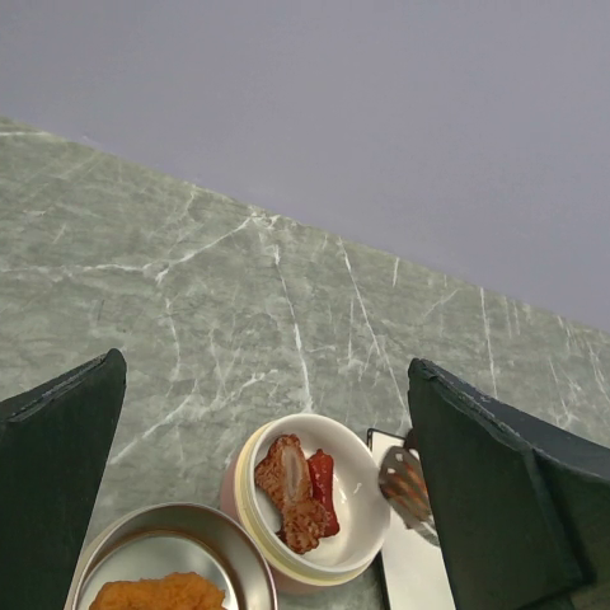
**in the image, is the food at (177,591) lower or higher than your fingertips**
Lower.

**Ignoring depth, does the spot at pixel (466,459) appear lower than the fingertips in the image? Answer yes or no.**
Yes.

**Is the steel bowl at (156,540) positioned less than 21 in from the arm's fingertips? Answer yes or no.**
Yes.

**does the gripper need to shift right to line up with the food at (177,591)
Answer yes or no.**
No.

